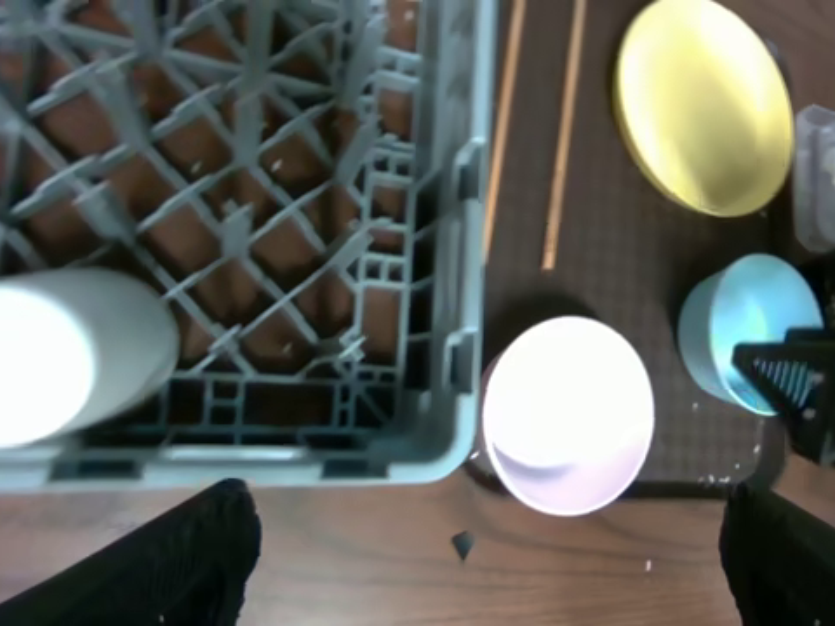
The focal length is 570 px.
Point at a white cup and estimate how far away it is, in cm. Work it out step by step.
Position in the image: (18, 355)
Edge pixels: (29, 273), (61, 435)
Size in the image = sqrt((61 - 29)**2 + (435 - 273)**2) = 165 px
True size ~ 6.0 cm
Depth = focal length * true size / size in the image = 570 * 6.0 / 165 = 20.7 cm
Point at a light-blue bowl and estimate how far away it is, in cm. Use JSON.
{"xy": [755, 326], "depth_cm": 41.8}
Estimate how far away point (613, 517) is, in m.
0.41
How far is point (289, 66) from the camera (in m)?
0.33
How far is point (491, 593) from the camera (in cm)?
36.4
